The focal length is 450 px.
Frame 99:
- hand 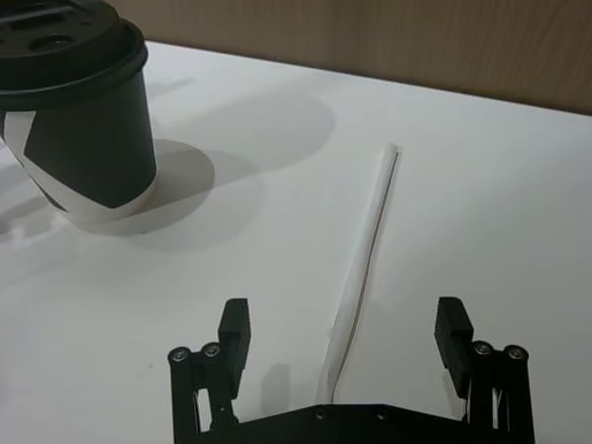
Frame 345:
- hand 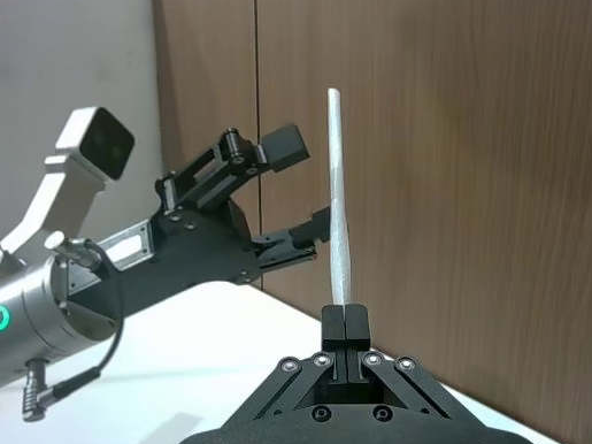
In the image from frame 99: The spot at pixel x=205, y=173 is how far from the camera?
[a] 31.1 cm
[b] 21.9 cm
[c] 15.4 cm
[a]

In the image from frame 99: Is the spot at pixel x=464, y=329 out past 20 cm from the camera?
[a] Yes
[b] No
[b]

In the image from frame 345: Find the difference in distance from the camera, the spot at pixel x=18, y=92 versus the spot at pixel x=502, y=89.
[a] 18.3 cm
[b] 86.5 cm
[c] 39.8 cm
[c]

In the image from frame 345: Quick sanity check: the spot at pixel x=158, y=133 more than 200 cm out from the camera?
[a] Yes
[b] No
[b]

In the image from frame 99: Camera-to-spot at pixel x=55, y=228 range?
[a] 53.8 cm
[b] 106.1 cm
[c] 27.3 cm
[c]

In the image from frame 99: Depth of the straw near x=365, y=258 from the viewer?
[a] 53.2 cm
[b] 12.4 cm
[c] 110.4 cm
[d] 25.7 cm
[d]

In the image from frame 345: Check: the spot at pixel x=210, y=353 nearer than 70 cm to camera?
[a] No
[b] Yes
[b]

